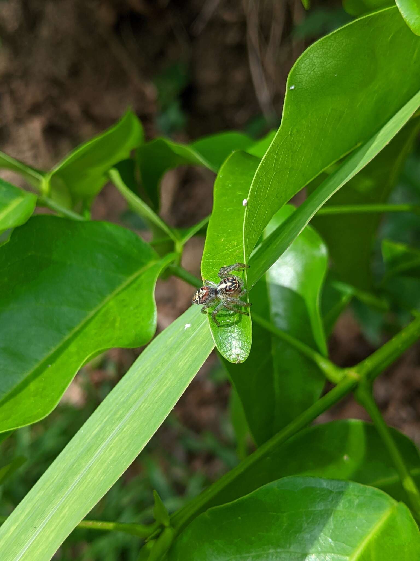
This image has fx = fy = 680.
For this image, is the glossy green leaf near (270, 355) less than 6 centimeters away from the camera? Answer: no
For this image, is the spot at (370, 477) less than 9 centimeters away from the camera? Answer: no
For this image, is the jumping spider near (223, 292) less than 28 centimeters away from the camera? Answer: yes
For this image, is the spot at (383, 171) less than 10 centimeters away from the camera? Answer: no
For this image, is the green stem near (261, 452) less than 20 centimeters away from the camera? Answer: yes
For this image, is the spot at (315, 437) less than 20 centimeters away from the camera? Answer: yes
